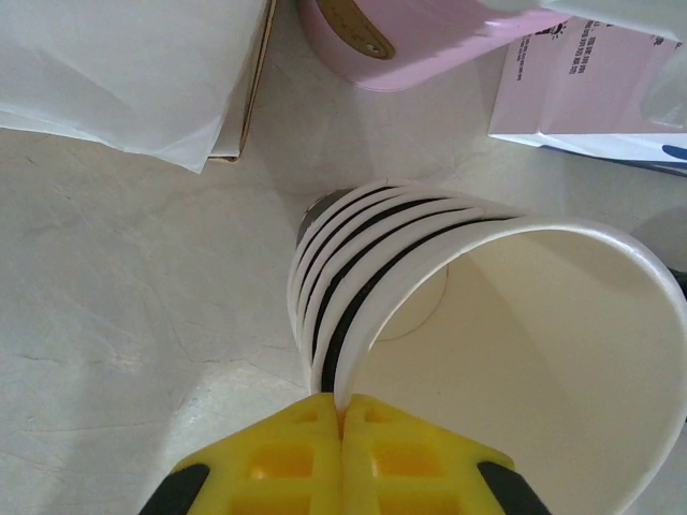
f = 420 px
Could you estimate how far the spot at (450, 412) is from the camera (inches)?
5.9 inches
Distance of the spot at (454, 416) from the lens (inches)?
5.8 inches
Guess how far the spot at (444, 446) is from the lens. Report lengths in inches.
2.6 inches
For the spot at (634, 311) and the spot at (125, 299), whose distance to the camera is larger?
the spot at (125, 299)
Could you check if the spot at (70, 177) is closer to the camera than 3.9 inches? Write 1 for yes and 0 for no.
0
